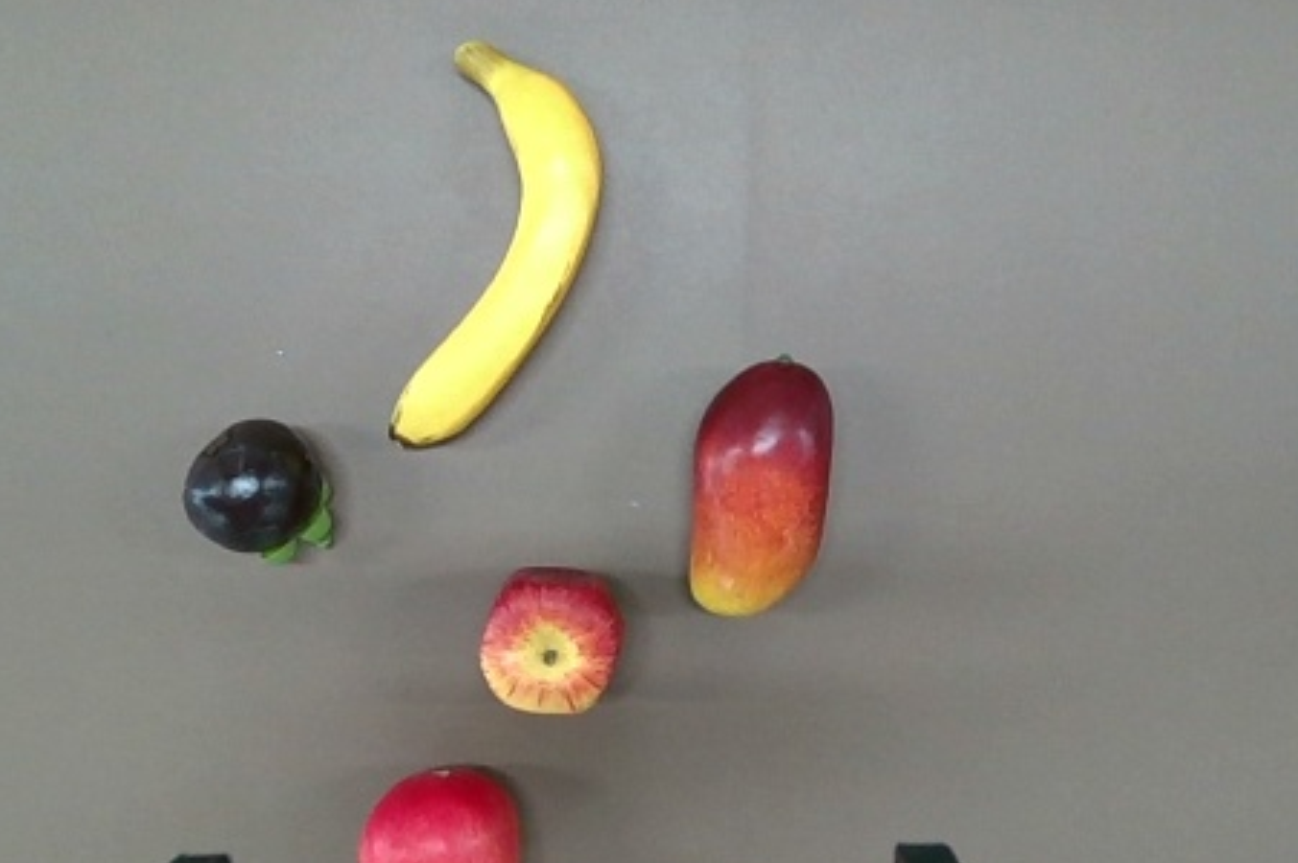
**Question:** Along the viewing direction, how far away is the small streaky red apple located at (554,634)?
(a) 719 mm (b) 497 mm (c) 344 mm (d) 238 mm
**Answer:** (b)

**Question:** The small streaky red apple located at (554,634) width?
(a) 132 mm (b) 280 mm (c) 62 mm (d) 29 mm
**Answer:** (c)

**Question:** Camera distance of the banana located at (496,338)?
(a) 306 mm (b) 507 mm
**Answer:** (b)

